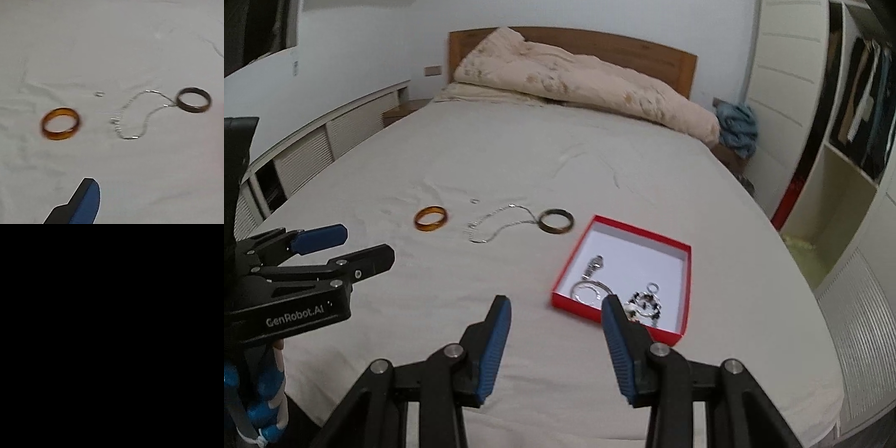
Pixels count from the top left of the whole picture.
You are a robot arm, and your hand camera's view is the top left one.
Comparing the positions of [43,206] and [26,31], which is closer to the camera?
[43,206]

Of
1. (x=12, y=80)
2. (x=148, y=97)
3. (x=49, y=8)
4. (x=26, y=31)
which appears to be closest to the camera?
(x=148, y=97)

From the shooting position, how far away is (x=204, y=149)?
15.29 inches

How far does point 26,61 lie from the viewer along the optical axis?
0.647 metres

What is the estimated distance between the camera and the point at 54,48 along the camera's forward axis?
69.5 centimetres

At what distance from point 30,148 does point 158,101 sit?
0.262m

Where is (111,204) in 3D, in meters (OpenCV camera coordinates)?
(-0.005, 0.126, 0.326)

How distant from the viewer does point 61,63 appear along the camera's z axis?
0.623m

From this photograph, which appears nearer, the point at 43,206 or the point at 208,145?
the point at 43,206

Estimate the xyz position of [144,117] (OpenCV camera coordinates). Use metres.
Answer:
(0.060, 0.010, 0.457)

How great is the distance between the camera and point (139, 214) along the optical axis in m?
0.311

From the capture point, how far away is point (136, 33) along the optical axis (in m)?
0.753

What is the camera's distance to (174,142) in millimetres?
403

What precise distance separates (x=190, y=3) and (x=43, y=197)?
1.057m

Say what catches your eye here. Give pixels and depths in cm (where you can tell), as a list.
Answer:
- silver chain (132,134)
- dark bangle (194,100)
- bed (125,53): 65.1 cm
- tiny ring (98,93)
- amber bangle (61,122)

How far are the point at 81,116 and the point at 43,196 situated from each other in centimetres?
17.4

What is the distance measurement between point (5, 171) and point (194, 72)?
0.464 meters

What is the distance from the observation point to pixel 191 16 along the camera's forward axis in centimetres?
89.3
